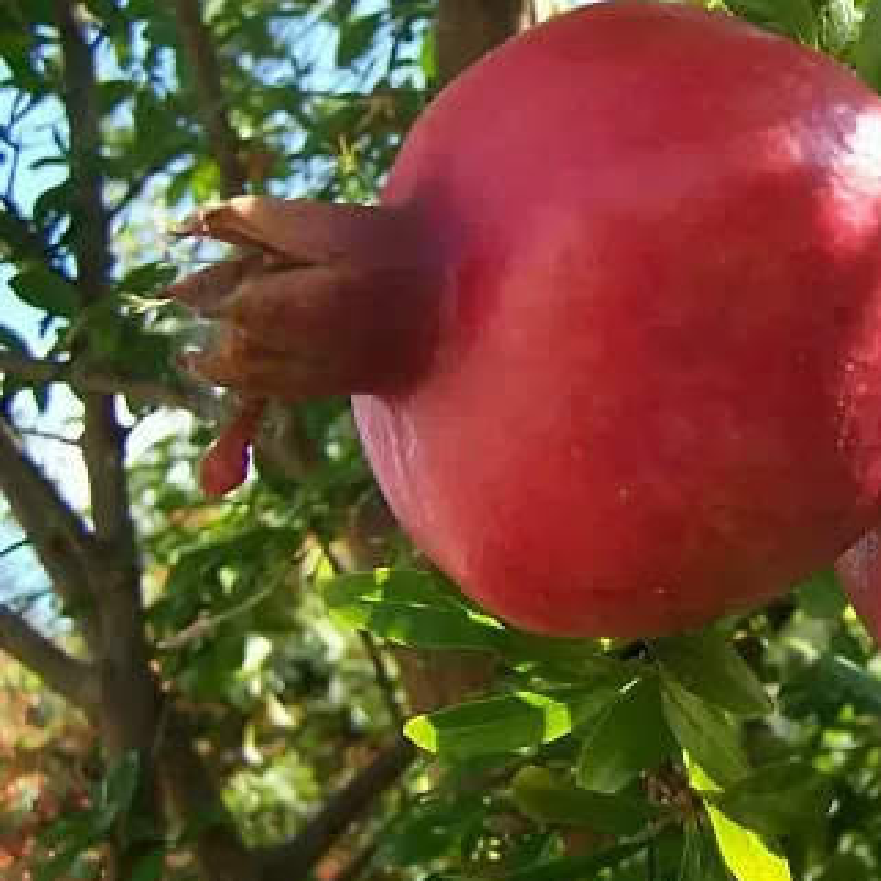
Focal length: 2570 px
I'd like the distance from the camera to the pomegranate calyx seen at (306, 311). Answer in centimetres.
about 33.4 centimetres

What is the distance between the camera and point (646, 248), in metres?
about 0.328 metres

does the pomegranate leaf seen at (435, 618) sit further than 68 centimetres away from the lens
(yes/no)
no

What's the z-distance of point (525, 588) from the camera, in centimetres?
about 33.9 centimetres

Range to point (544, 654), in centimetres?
about 44.2 centimetres

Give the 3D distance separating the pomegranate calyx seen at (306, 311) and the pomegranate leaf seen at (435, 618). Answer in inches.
about 4.9 inches

